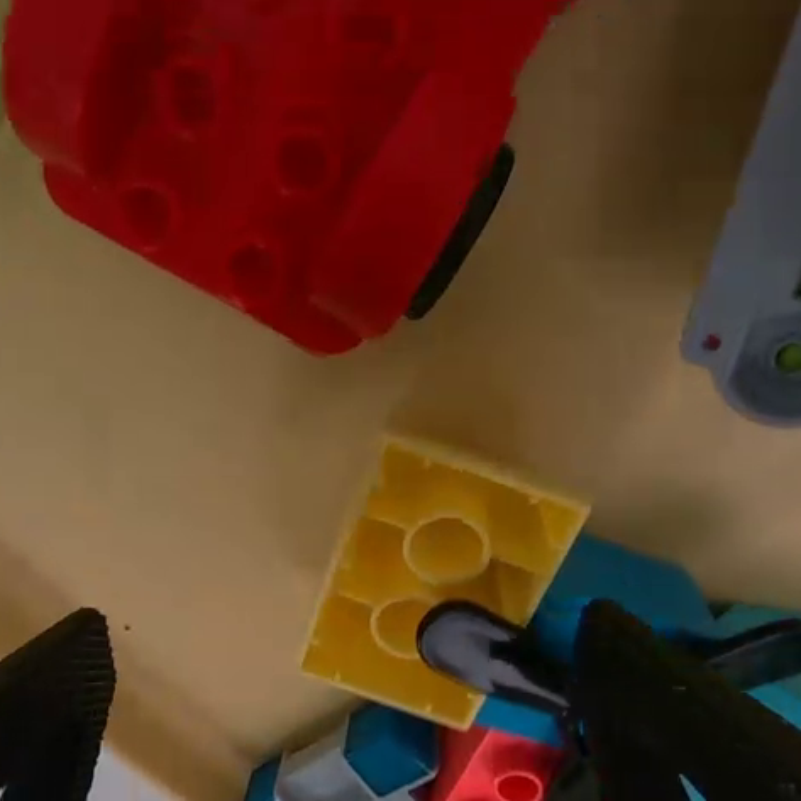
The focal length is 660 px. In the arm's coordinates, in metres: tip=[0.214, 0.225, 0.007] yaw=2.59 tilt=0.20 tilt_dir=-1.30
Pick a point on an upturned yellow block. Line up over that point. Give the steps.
Upturned yellow block: pixel (361, 607)
Going straight down, the gripper lands at: (357, 584)
Error right in the picture ≈ 0.000 m
Error up in the picture ≈ -0.008 m
Picture right, in the arm's axes = (cos(yaw), sin(yaw)) = (cos(2.59), sin(2.59)) = (-0.852, 0.524)
Picture up, in the arm's axes = (-sin(yaw), cos(yaw)) = (-0.524, -0.852)
Move = error right × picture right + error up × picture up = 0.000 × (-0.852, 0.524) + (-0.008) × (-0.524, -0.852) = (0.004, 0.007) m
Goal = tip + move = (0.214, 0.225) + (0.004, 0.007) = (0.218, 0.232) m
Distance to move = √(0.004² + 0.007²) = 0.008 m
Lined up to begin with (within 0.02 m)? 0.008 < 0.02, so yes
